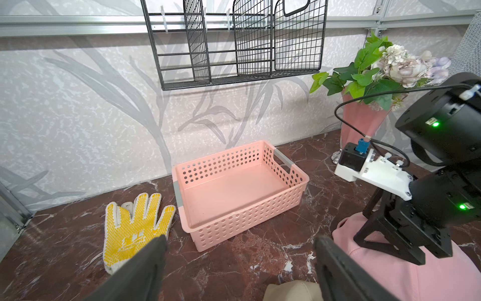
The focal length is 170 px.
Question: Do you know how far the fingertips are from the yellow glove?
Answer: 0.397 m

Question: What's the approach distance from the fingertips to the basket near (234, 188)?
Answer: 0.325 m

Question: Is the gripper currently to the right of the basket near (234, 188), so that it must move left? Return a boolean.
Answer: True

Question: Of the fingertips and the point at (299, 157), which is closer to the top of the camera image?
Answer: The point at (299, 157)

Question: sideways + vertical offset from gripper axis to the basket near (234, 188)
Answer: Left 0.014 m, then down 0.226 m

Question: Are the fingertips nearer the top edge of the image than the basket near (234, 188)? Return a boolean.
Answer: False

